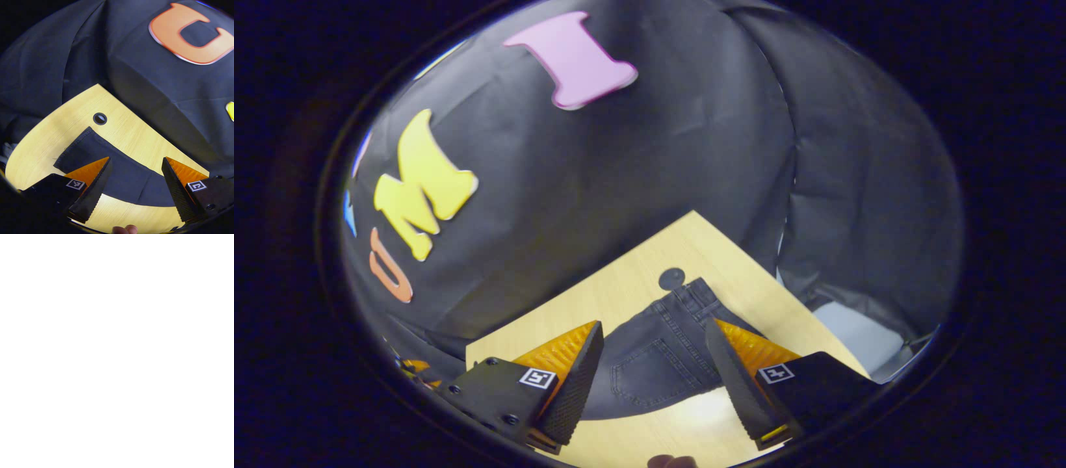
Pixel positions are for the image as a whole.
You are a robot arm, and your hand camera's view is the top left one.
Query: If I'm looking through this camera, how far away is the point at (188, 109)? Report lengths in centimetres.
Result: 31.8 cm
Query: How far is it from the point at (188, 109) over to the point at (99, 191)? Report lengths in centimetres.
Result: 39.2 cm
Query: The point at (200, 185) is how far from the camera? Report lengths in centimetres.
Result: 4.5 cm
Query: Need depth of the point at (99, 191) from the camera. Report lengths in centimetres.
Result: 8.2 cm
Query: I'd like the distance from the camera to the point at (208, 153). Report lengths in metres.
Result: 0.386 m
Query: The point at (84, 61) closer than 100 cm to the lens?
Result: yes
